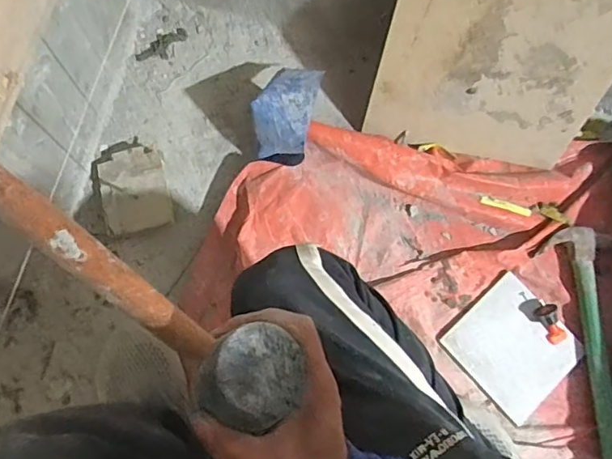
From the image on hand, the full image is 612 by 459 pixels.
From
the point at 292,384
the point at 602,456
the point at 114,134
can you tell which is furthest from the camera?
the point at 114,134

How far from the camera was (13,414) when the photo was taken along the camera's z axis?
0.727 metres

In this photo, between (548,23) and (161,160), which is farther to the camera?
(161,160)

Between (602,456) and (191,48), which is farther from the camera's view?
(191,48)

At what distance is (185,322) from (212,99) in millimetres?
543

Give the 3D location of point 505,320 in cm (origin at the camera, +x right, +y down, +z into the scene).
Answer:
(27.4, 12.3, 77.1)

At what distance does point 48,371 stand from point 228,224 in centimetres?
31.2

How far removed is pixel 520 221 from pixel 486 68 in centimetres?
23.6

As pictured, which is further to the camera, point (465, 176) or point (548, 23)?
point (465, 176)

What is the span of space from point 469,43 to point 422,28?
0.212ft

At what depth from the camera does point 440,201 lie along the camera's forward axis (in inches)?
31.53

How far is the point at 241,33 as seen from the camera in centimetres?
85.2

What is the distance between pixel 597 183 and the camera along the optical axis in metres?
0.825

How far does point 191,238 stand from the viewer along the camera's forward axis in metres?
0.780

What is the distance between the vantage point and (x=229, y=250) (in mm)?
745

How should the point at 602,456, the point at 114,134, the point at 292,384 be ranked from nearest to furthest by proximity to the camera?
the point at 292,384, the point at 602,456, the point at 114,134

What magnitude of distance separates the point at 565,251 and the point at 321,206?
0.354 metres

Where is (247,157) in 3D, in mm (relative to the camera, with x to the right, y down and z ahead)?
(-90, -111, 817)

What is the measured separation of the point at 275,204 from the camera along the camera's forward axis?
2.619ft

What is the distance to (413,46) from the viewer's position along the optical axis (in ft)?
2.269

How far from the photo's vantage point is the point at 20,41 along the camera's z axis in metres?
0.503

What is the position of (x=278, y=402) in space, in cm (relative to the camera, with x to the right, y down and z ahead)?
(-1.7, 9.9, 32.1)

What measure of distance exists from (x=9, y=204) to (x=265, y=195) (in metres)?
0.467
